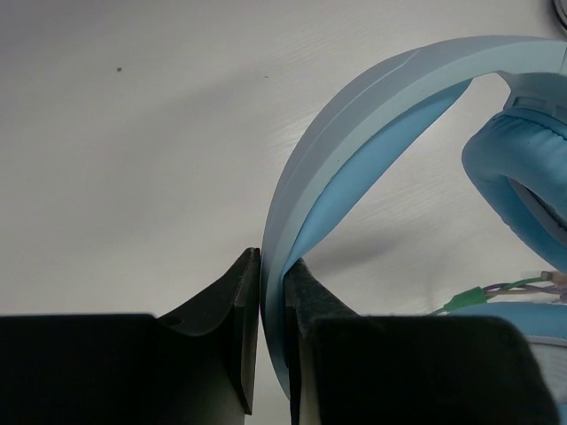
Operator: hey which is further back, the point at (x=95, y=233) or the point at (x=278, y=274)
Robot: The point at (x=95, y=233).
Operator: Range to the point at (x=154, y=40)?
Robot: Around 15.0 in.
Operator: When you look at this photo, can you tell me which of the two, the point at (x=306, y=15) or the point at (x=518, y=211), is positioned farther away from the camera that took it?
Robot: The point at (x=306, y=15).
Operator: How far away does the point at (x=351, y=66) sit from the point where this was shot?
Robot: Around 14.7 in.
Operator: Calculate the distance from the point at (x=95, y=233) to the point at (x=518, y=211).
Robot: Around 15.0 in.
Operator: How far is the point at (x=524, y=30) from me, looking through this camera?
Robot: Around 14.6 in.
